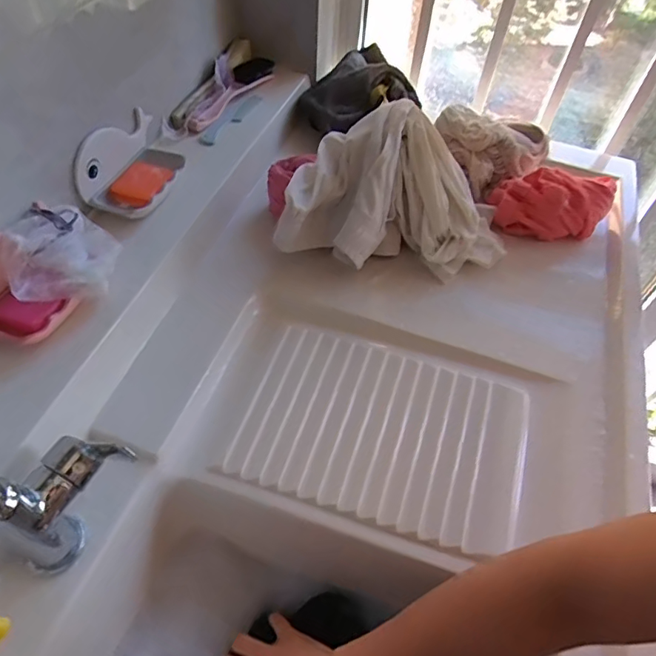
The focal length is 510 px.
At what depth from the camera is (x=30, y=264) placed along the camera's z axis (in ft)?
1.72

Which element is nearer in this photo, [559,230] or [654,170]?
[559,230]

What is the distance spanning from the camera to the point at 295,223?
58.7cm

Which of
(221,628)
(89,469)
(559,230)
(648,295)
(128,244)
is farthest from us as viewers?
(648,295)

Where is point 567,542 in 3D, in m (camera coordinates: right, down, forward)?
(0.164, 0.147, 0.347)

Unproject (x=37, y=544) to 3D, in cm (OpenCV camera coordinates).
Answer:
(-24.1, 18.0, 42.0)

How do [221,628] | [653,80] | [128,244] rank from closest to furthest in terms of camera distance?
[221,628] < [128,244] < [653,80]

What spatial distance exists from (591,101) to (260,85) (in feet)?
1.97

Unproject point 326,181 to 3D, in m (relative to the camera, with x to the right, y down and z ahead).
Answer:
(-0.002, -0.174, 0.598)

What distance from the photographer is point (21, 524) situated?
39.0 cm

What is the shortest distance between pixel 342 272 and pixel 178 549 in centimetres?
37.7

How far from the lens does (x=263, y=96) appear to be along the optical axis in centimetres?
83.4

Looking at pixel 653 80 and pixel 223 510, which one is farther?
pixel 653 80

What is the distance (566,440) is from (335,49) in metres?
0.78

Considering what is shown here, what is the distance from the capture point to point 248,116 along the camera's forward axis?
77.9 centimetres

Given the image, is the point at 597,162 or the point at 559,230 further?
the point at 597,162

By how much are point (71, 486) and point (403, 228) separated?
46.7cm

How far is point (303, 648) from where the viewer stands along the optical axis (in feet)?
1.61

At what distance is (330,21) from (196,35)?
0.26 metres

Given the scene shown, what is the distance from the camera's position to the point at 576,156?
0.83 meters

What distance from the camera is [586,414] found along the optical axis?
0.56 meters

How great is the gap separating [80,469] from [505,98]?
99.1 cm

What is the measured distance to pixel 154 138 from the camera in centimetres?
70.2
